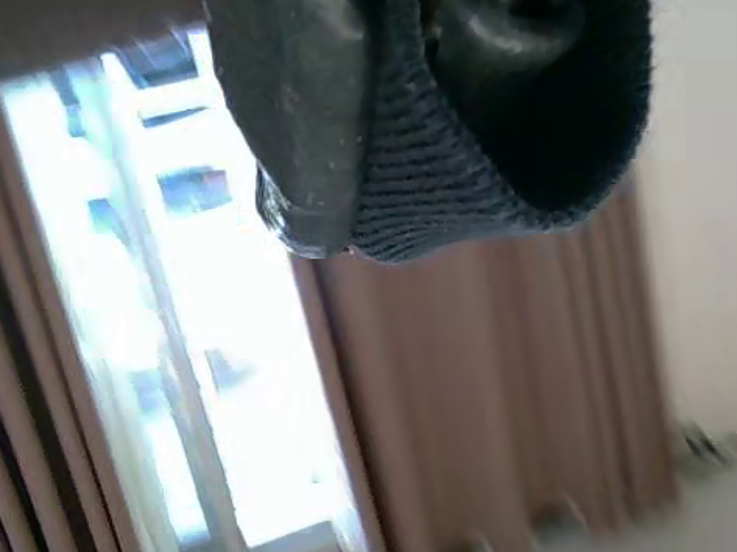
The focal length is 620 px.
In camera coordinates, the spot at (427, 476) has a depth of 1.345 m.
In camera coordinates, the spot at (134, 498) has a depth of 1.168 m.
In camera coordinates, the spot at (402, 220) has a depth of 0.080 m.
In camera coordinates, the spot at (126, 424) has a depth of 1.209 m.
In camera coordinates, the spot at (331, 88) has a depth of 0.072 m.
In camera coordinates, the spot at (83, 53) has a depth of 0.884 m.
